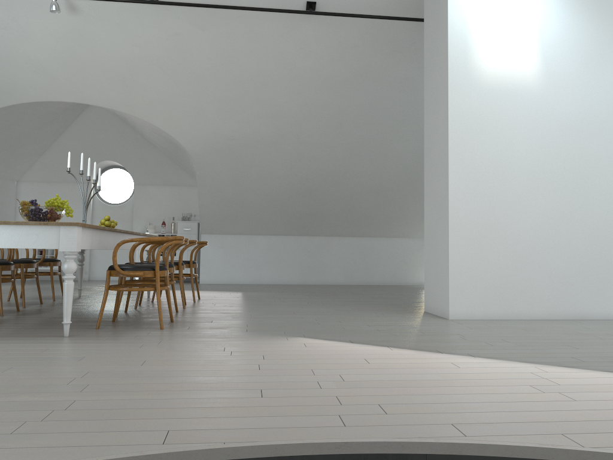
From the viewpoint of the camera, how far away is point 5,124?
8102 mm

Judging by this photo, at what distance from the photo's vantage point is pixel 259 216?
9.51 meters

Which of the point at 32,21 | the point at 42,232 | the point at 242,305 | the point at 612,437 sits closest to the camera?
the point at 612,437

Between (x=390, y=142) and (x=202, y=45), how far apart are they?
320 cm

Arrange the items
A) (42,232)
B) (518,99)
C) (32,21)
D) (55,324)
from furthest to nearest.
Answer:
(32,21), (518,99), (55,324), (42,232)

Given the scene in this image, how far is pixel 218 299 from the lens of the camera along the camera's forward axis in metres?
6.73

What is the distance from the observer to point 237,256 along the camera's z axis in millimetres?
9855

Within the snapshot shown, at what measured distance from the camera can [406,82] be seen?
24.5ft

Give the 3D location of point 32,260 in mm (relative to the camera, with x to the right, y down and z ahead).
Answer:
(-2911, 496, 5627)

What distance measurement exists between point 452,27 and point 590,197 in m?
2.16

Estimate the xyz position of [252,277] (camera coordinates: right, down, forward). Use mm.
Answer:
(-995, 1169, 9858)

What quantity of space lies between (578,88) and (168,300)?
4.45 meters

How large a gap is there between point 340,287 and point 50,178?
19.4 ft

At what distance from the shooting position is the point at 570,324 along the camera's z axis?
4.78 m

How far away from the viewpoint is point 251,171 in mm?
8637

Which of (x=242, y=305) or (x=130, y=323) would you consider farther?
(x=242, y=305)

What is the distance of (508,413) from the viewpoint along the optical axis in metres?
2.07

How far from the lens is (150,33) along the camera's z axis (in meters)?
6.68

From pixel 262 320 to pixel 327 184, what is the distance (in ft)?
14.8

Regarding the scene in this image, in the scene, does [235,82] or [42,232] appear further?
[235,82]

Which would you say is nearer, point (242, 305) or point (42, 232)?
point (42, 232)

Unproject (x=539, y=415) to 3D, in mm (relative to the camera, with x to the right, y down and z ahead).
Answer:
(897, 778, 2046)

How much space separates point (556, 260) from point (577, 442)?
3745 millimetres
